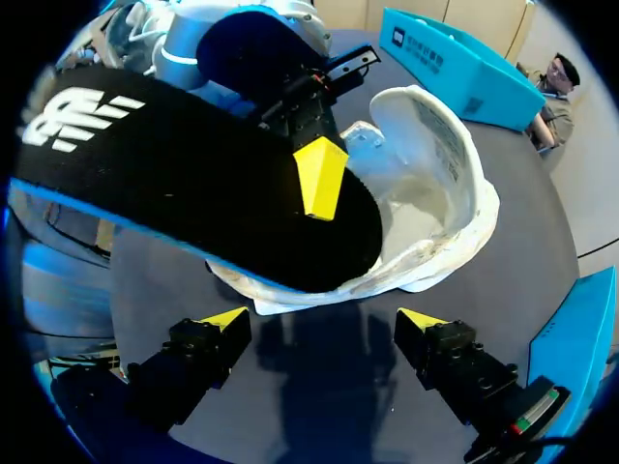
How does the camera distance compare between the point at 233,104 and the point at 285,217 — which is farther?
the point at 233,104

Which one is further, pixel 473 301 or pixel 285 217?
pixel 473 301

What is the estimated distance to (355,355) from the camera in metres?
0.173

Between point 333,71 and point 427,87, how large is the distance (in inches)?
13.79

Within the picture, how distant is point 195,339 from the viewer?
6.1cm

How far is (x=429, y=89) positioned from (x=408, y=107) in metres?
0.364

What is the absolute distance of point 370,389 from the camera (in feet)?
0.528

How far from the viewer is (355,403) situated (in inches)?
6.15

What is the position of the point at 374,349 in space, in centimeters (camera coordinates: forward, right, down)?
(17.5, 5.1, 11.0)

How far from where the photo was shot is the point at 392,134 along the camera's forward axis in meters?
0.107

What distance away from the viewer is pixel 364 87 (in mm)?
290

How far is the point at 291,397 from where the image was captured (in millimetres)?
159

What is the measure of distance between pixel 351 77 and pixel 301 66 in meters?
0.034

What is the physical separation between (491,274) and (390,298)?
149 mm

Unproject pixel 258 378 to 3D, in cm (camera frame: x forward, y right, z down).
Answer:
(16.6, -6.6, 14.5)

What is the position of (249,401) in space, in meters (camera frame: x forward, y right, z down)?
(0.156, -0.080, 0.177)

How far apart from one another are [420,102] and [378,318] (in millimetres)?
181

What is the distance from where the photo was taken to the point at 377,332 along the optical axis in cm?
18.0

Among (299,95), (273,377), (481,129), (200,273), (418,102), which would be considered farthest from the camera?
(481,129)

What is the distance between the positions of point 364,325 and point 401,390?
0.090 meters

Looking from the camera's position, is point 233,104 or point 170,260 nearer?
point 233,104

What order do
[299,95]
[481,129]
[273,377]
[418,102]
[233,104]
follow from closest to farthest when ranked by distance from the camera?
[418,102], [299,95], [233,104], [273,377], [481,129]

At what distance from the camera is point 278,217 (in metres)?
0.083
